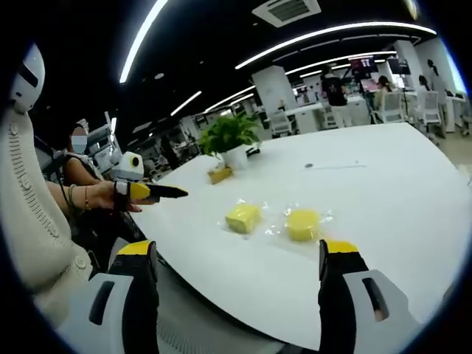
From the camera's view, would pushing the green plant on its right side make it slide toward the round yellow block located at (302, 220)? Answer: no
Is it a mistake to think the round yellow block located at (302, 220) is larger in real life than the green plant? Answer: yes
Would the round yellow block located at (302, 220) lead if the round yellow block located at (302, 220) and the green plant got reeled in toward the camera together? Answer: yes
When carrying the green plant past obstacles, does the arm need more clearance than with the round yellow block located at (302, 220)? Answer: yes
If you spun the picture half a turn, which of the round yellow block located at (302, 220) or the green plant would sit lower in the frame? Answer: the green plant
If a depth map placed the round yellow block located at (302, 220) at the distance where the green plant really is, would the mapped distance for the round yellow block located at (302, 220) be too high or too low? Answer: too high
